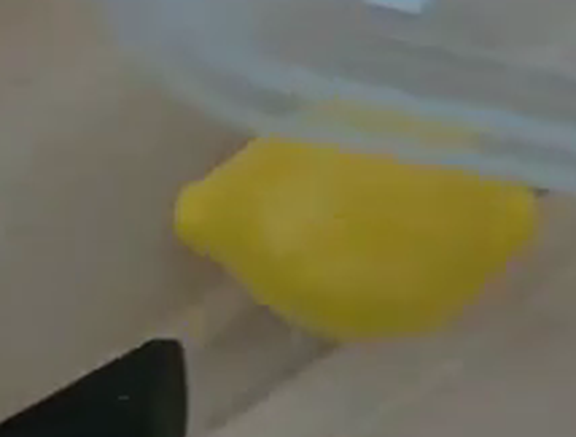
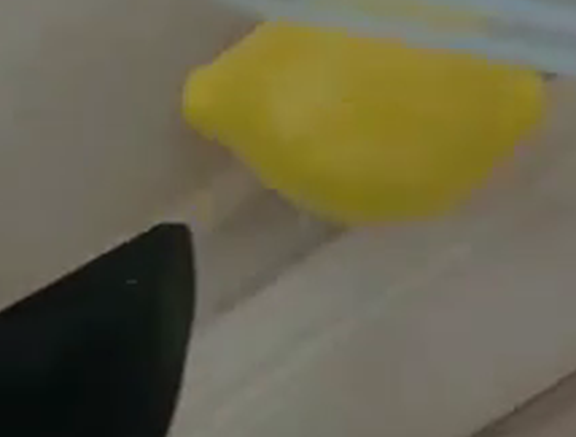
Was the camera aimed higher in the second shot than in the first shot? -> No.
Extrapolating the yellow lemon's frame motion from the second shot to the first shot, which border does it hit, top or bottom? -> Bottom.
